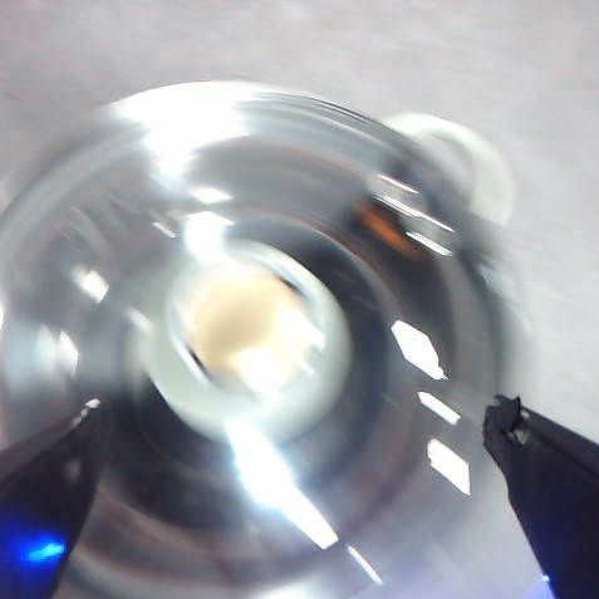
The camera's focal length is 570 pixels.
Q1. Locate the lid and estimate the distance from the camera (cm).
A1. (42,315), 26.1 centimetres

